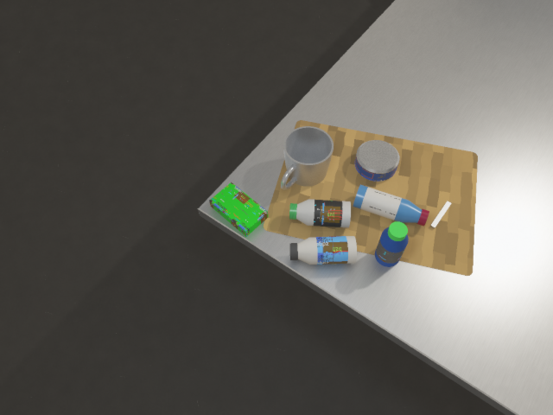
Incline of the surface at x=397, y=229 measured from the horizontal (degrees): 0
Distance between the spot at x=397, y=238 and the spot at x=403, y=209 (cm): 10.6
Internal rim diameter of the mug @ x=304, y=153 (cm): 8.8
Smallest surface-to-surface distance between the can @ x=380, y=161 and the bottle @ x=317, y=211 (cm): 8.3
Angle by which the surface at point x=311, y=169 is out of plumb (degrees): 3
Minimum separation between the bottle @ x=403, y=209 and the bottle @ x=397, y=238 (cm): 4.3
